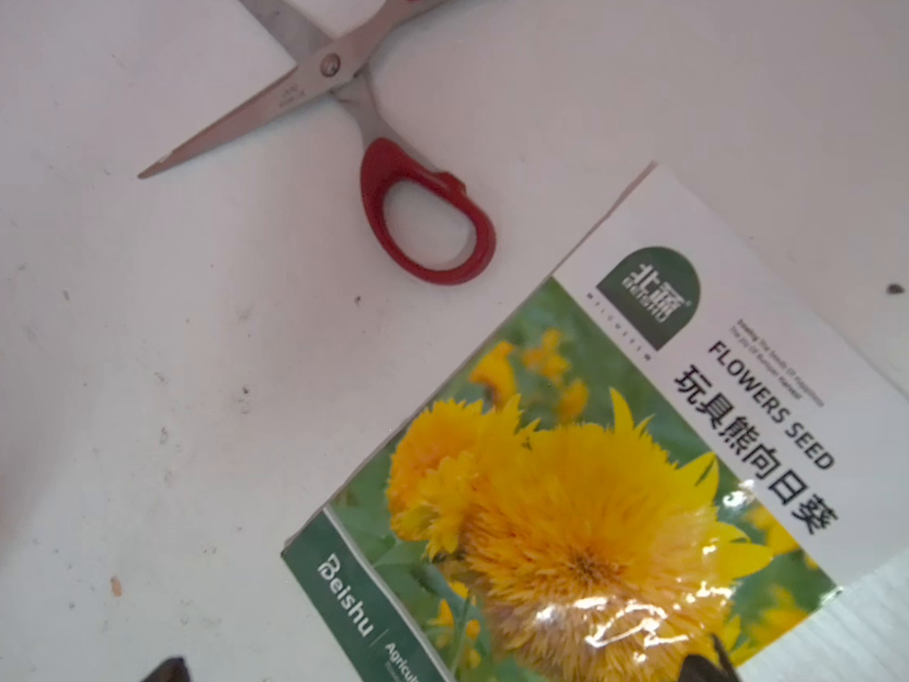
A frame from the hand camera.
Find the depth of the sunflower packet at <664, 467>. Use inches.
6.2
